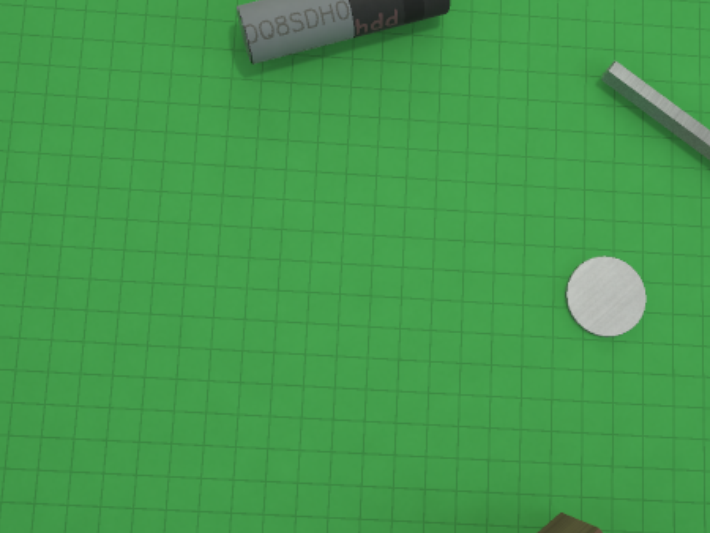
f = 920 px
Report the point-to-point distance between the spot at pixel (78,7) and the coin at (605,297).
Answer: 19.1 cm
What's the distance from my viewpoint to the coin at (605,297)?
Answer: 28.8 cm
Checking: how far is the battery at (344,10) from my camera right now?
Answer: 27.8 cm
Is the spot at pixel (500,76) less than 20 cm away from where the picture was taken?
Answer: No
